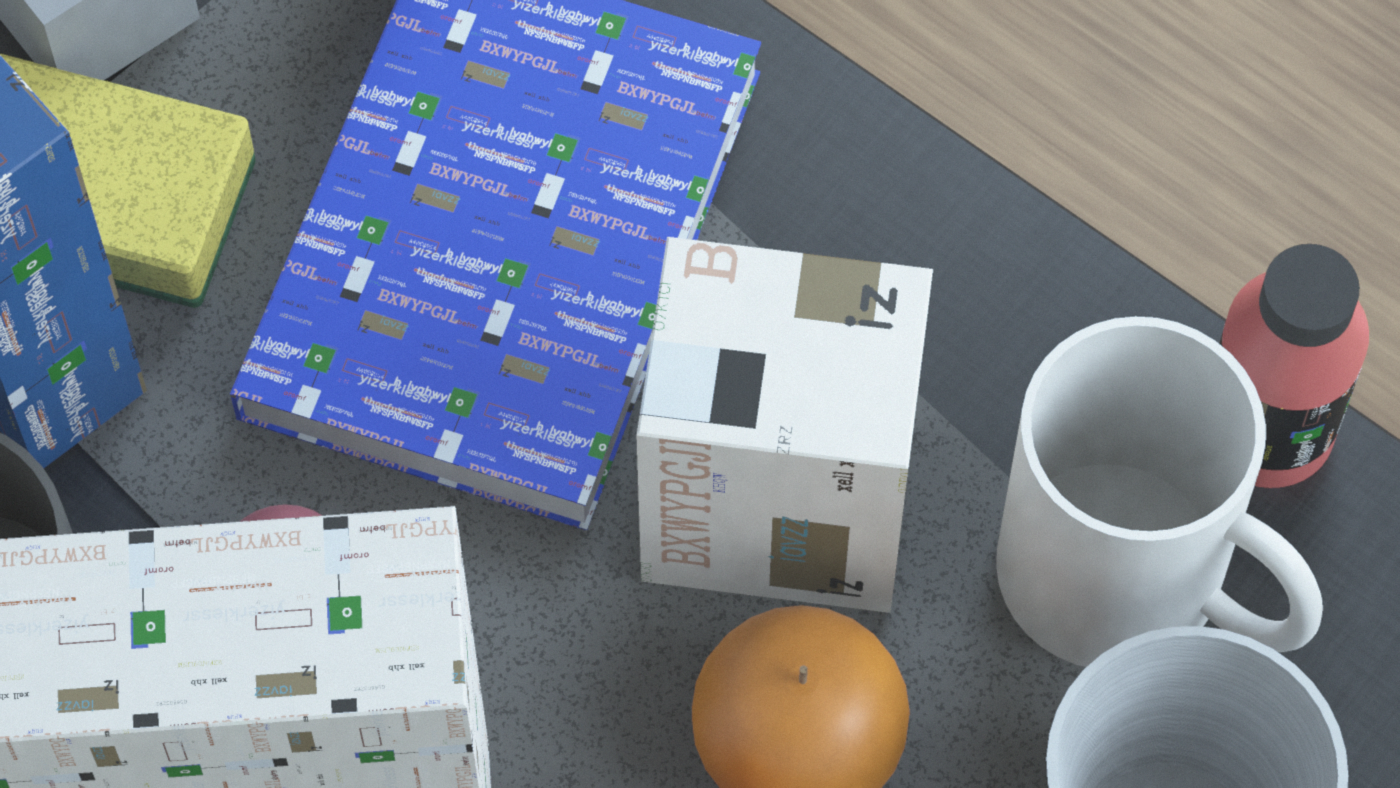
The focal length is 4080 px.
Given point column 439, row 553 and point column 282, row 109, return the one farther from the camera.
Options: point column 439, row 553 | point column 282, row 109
point column 282, row 109
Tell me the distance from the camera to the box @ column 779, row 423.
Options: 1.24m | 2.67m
1.24m
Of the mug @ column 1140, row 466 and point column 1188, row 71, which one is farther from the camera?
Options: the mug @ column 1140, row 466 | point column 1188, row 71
point column 1188, row 71
